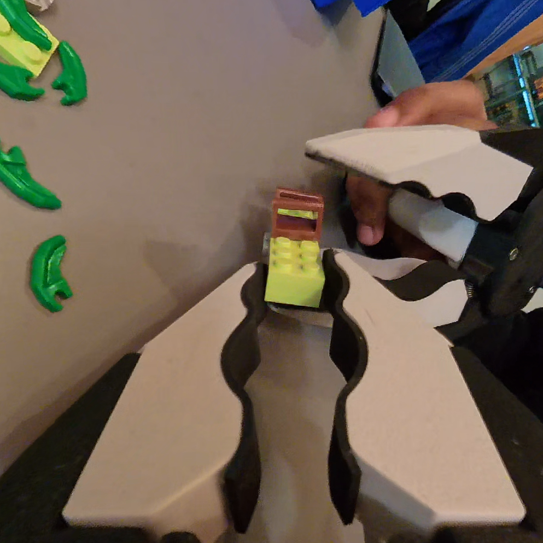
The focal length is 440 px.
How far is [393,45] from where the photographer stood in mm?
484

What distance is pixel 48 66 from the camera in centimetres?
13.1

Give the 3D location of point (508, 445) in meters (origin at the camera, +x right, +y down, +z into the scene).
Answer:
(0.040, 0.030, 0.069)

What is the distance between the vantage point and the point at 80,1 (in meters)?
0.148

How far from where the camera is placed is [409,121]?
0.203 metres

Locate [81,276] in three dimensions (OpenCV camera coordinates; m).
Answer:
(-0.049, 0.002, 0.119)

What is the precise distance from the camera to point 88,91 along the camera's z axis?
14.1cm

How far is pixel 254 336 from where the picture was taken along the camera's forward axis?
10.3 cm

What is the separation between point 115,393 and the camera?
0.278 feet

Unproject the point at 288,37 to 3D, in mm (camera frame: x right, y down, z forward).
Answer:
(13, -137, 277)

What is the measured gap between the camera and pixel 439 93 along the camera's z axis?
205mm

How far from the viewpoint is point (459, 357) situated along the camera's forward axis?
9.0 centimetres
